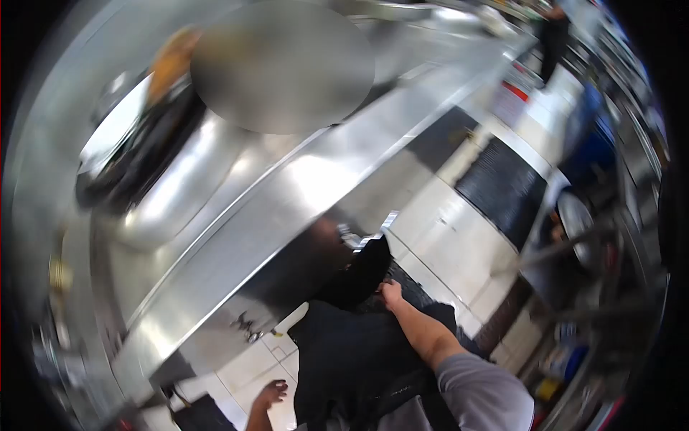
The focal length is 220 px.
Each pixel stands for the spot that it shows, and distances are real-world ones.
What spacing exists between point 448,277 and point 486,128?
1066 millimetres

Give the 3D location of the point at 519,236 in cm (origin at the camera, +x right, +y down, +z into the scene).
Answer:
(91.2, 9.5, 84.2)

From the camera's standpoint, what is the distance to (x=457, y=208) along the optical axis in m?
0.992

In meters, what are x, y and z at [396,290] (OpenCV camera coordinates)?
(0.176, 0.224, 0.647)

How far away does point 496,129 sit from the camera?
1.182m

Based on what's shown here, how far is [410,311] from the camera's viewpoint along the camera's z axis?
52.6 centimetres

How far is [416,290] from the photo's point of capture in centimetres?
88.9

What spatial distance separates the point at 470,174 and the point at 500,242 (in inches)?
17.51

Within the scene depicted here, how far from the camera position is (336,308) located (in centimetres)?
61.6

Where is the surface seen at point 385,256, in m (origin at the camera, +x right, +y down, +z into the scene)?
(0.161, 0.134, 0.768)

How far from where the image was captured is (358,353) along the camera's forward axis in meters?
0.571

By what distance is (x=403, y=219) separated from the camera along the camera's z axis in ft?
3.232

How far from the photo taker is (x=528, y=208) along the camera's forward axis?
0.889m

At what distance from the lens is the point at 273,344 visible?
0.896 m
